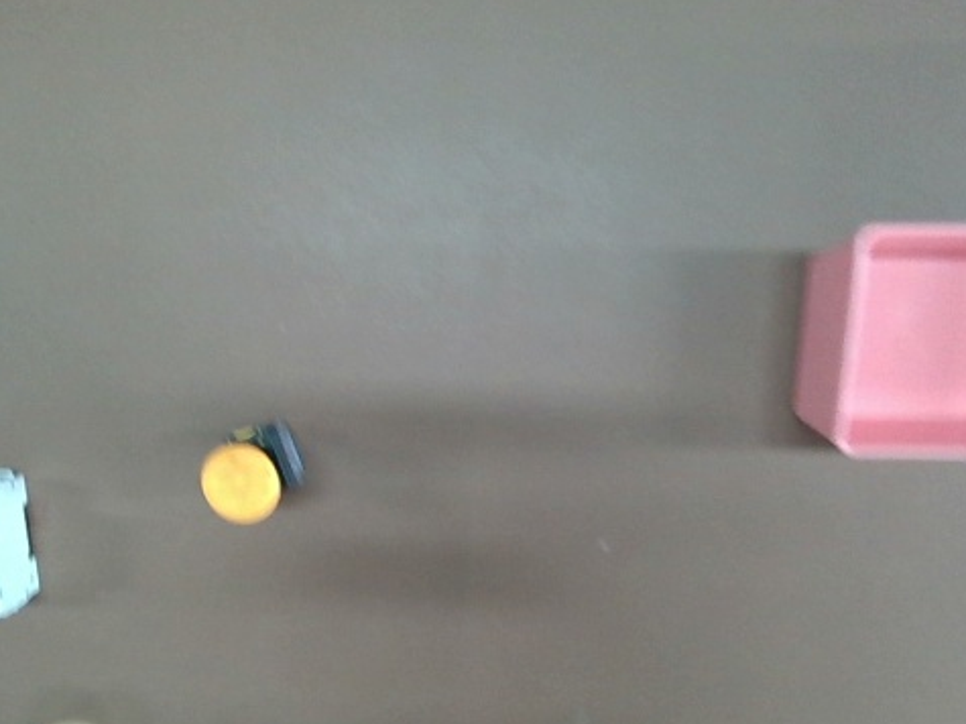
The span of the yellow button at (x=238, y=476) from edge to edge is 1.5 in.
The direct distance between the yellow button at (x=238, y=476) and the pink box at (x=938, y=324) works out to 15.5 in.
